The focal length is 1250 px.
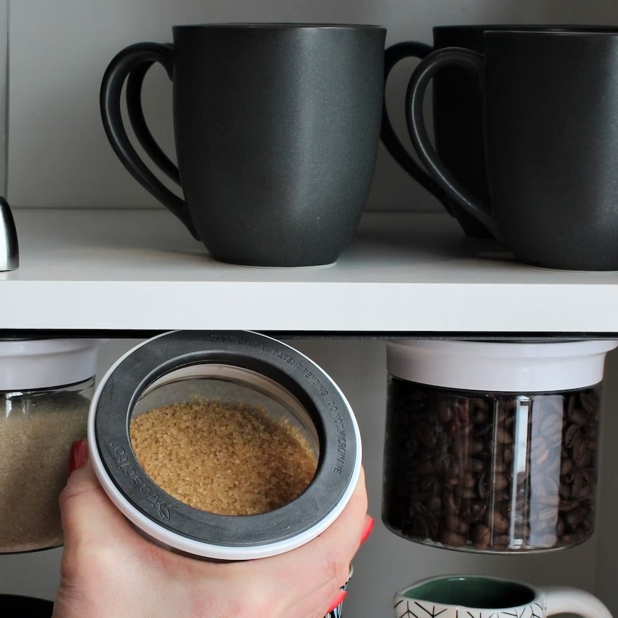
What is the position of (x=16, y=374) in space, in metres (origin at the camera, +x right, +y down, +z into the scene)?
(-0.16, 0.04, 0.68)

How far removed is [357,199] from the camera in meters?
0.68

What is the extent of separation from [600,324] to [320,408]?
0.15 m

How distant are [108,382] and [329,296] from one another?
0.40ft

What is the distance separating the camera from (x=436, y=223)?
0.91 m

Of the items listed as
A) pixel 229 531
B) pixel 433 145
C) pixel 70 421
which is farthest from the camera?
pixel 433 145

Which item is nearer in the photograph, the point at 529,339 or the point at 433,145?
the point at 529,339

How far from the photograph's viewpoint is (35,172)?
937mm

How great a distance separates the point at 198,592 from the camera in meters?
0.60

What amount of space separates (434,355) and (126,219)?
0.28 metres

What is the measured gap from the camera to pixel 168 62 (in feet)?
2.26

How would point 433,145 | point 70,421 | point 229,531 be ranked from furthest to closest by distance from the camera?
point 433,145 → point 70,421 → point 229,531

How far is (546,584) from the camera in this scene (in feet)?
3.27

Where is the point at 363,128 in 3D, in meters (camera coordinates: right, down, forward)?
(0.03, -0.10, 0.67)

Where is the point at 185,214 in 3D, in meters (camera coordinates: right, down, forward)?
(-0.07, -0.05, 0.71)

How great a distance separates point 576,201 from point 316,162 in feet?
0.46

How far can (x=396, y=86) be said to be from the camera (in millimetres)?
935

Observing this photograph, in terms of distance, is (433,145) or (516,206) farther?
(433,145)

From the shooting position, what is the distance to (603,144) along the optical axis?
0.66m

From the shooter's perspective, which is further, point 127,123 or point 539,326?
point 127,123

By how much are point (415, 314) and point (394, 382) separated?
14 centimetres

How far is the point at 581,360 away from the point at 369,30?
0.23m

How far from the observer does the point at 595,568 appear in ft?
3.32
